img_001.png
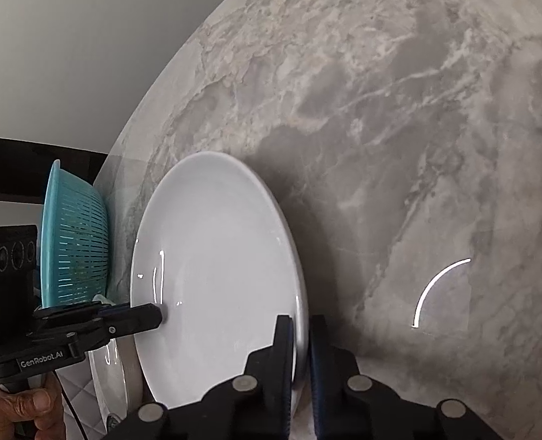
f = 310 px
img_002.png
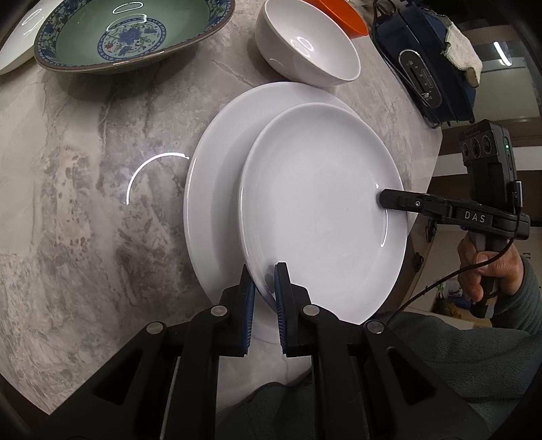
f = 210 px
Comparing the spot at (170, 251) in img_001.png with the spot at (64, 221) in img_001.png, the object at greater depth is the spot at (64, 221) in img_001.png.
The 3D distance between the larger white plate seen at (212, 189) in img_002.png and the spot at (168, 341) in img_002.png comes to 92 mm.
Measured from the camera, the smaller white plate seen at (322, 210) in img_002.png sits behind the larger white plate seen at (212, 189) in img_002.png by 40 mm.
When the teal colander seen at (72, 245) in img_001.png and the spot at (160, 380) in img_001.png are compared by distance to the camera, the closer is the spot at (160, 380) in img_001.png.
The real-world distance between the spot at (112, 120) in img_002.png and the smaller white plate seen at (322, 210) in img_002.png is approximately 180 mm.
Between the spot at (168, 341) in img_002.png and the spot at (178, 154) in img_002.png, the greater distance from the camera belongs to the spot at (178, 154) in img_002.png.
